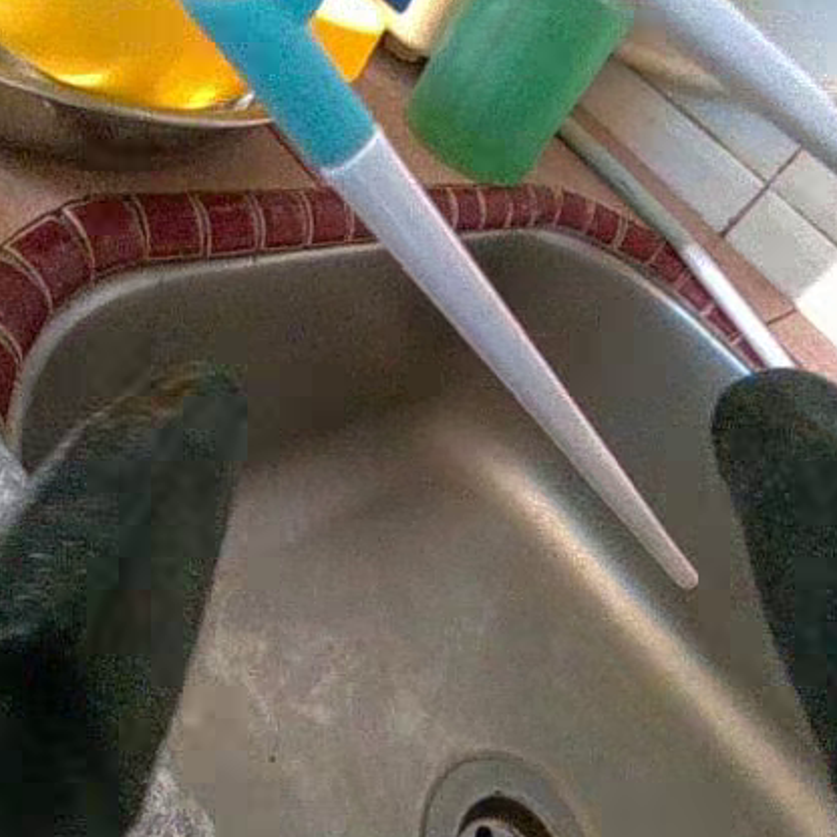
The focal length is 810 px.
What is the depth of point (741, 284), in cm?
40.9
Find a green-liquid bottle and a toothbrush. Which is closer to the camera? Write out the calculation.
Green-liquid bottle: pixel (522, 51), depth ~ 30.2 cm
Toothbrush: pixel (254, 17), depth ~ 6.5 cm
Compare the depths: 6.5 < 30.2
Answer: toothbrush
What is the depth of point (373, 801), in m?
0.300
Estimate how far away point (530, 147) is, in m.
0.329
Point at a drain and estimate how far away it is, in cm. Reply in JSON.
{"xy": [491, 801], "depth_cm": 32.0}
